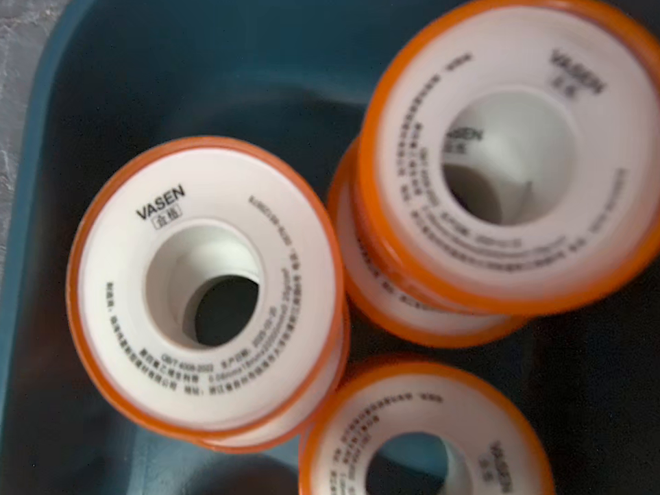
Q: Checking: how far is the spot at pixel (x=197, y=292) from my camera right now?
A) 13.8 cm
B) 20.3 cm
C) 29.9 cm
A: A
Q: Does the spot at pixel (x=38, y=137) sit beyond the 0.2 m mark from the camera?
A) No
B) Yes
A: A
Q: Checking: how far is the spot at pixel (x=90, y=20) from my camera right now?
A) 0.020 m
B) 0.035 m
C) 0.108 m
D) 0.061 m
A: C
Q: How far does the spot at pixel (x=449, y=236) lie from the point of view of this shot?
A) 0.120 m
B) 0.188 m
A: A
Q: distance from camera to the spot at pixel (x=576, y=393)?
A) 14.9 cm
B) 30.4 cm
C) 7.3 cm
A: A
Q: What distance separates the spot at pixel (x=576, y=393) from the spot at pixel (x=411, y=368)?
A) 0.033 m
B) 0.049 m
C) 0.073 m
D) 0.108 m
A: B
